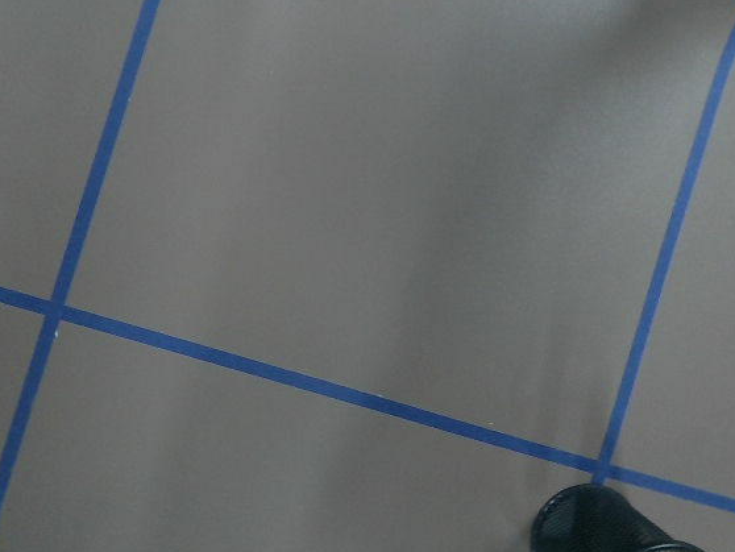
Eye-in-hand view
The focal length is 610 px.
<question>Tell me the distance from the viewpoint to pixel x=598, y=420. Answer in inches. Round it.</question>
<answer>Depth: 18 inches.</answer>
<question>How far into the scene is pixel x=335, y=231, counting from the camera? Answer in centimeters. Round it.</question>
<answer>The camera is 42 centimeters from pixel x=335, y=231.</answer>
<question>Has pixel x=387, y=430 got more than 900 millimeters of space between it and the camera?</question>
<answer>no</answer>
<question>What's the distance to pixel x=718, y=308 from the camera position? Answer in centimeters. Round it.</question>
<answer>The camera is 46 centimeters from pixel x=718, y=308.</answer>
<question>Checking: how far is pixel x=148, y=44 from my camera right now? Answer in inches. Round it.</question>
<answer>Roughly 16 inches from the viewpoint.</answer>
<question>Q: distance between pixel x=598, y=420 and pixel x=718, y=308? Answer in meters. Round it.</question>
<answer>0.12 meters</answer>
